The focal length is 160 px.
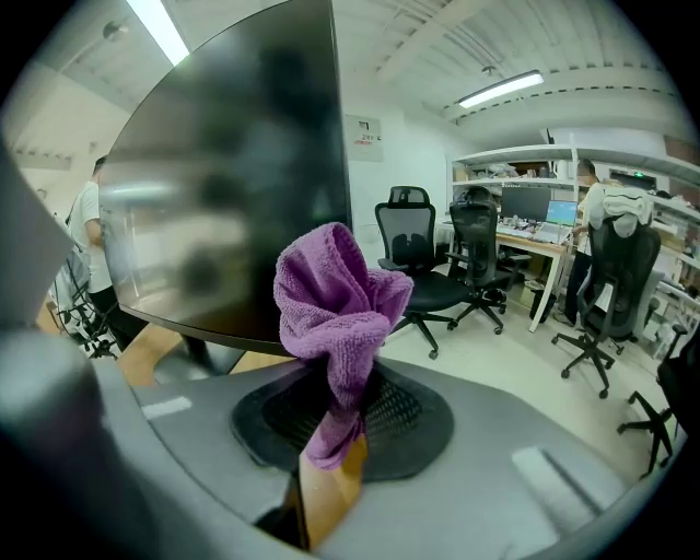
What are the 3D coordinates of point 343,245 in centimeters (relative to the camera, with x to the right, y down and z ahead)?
(-0.4, -1.9, 9.5)

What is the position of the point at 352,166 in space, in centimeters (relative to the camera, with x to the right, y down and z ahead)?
(2.9, -120.4, 159.6)

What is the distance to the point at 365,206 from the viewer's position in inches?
70.64

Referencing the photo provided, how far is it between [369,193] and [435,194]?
118.0 centimetres

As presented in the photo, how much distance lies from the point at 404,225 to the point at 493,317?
3.652ft

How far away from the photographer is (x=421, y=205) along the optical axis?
1147 millimetres

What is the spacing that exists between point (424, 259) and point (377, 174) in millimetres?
1179

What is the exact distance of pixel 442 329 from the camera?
123.5 centimetres

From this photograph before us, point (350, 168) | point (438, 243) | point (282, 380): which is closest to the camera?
point (282, 380)

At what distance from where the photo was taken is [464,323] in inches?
49.39

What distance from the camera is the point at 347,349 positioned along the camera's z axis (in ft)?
0.242

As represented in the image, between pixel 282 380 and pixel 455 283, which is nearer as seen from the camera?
pixel 282 380

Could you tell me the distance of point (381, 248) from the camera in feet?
6.662

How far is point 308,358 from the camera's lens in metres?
0.085

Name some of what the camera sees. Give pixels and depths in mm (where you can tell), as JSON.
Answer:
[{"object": "cloth", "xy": [334, 301], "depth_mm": 96}, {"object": "monitor", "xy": [231, 187]}]

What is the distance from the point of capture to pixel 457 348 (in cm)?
105.2

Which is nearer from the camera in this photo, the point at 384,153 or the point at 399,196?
the point at 399,196

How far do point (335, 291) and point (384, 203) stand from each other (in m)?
1.221
